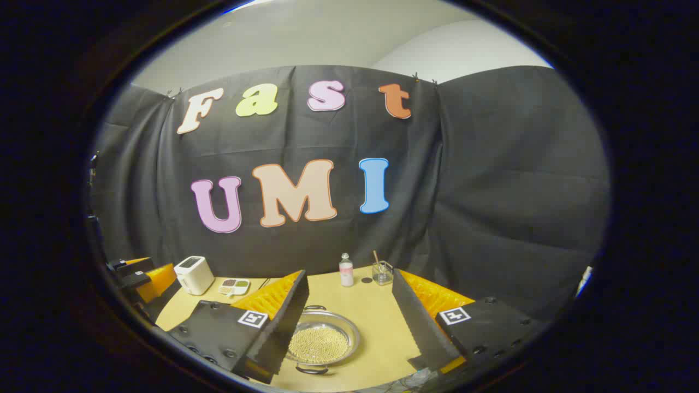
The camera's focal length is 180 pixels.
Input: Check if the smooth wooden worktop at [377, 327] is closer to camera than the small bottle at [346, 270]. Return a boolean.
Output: true
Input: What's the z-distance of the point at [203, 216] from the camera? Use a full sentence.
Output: The camera sees the point at [203, 216] at a depth of 60.8 cm.
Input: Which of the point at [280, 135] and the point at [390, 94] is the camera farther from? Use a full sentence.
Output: Between the point at [280, 135] and the point at [390, 94], the greater distance from the camera belongs to the point at [390, 94].
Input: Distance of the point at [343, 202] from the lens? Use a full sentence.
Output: The distance between the lens and the point at [343, 202] is 88.5 cm.
